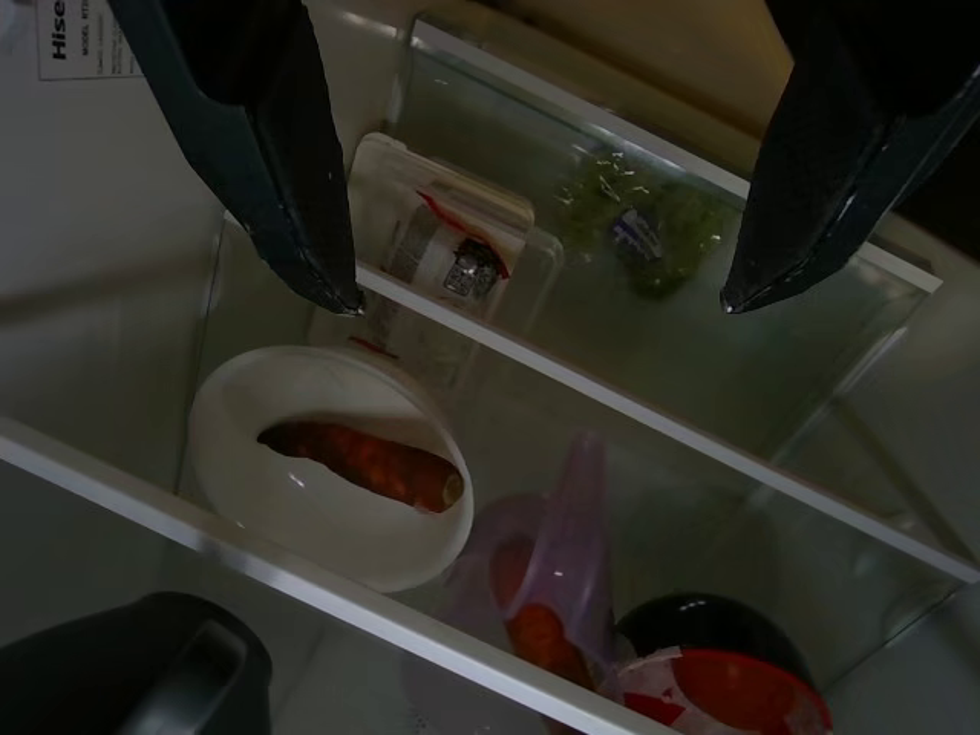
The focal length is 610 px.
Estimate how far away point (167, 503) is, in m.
0.162
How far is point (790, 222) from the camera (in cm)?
8.7
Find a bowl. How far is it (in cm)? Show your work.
Location: (386, 544)
Opposite edges: (199, 389), (470, 519)
Apparent size = sqrt((470 - 199)^2 + (519 - 389)^2) = 301 px
Real size: about 14.3 cm
Depth = focal length * real size / apparent size = 610 * 14.3 / 301 = 29.0 cm
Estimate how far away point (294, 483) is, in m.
0.319
